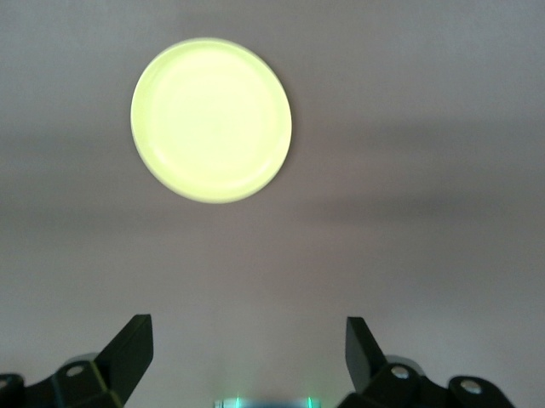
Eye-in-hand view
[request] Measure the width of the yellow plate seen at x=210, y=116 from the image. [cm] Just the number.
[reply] 18.5
